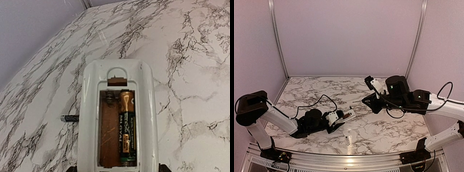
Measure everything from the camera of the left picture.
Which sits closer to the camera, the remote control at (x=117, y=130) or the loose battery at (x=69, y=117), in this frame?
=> the remote control
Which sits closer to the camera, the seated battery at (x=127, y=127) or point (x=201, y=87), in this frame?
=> the seated battery at (x=127, y=127)
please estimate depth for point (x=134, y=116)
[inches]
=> 3.7 in
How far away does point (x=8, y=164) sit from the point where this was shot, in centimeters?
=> 23.3 cm
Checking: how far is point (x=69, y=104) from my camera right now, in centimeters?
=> 28.7 cm
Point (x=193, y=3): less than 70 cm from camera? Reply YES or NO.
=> YES
